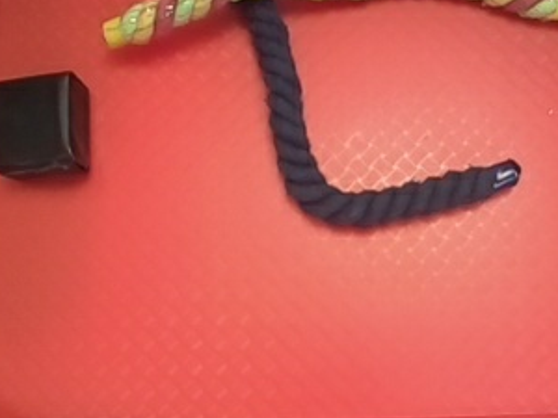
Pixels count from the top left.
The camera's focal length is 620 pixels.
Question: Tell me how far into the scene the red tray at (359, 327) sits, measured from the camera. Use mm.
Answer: 285

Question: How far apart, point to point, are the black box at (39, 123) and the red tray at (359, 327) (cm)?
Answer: 17.7

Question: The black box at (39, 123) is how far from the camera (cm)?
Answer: 30.2

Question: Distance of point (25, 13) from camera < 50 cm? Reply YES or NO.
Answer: YES

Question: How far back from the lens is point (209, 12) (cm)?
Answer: 30.9

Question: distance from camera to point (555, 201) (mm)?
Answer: 286

